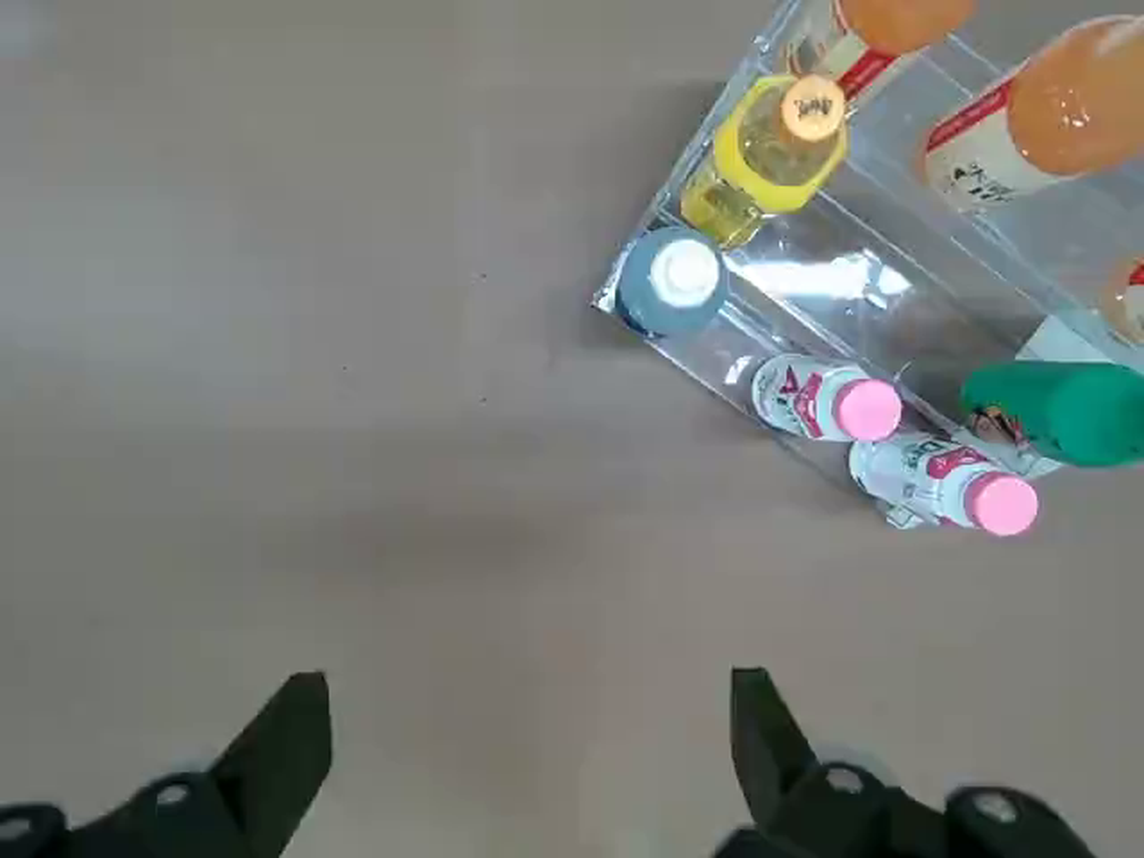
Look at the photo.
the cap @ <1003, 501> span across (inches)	1.7
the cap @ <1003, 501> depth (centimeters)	43.7
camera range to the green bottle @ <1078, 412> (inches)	16.0
